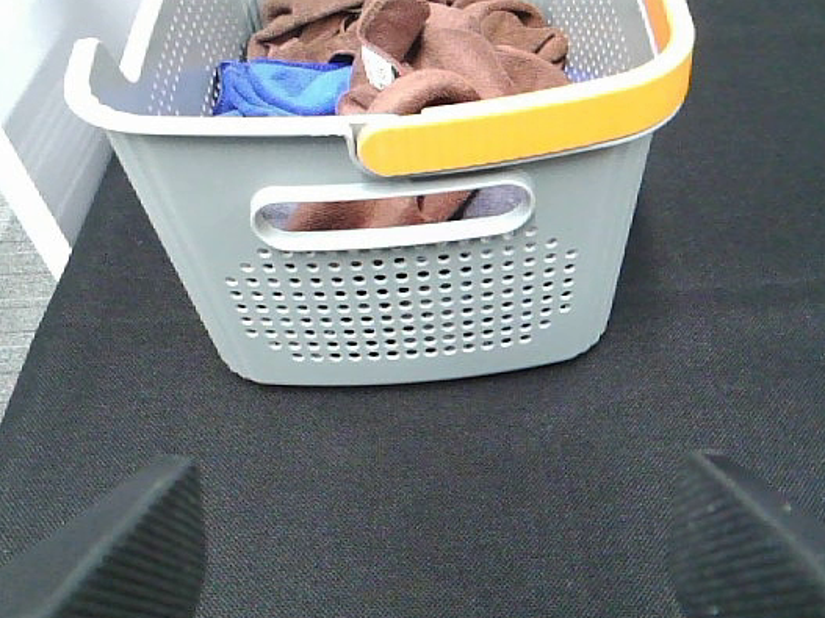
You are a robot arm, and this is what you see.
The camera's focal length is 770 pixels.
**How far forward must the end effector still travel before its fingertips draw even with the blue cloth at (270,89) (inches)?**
The gripper's remaining advance to be level with the blue cloth at (270,89) is 16.5 in.

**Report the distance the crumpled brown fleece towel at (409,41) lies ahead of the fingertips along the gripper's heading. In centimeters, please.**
Along the gripper's pointing direction, the crumpled brown fleece towel at (409,41) lies ahead of the fingertips by 40.5 cm.

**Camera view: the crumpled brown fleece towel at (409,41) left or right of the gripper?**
The crumpled brown fleece towel at (409,41) lies to the gripper's left.

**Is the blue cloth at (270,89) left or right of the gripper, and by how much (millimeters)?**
I need to move sideways to line up with the blue cloth at (270,89), and the move is 101 mm left.

